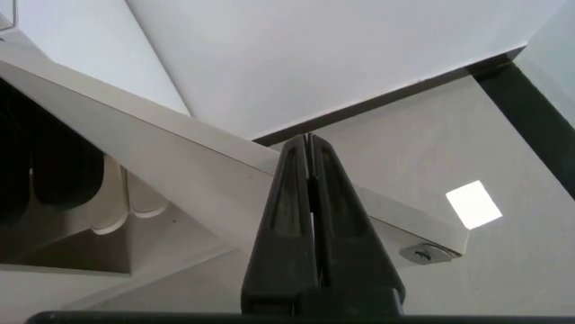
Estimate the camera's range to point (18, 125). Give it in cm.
37.1 centimetres from the camera.
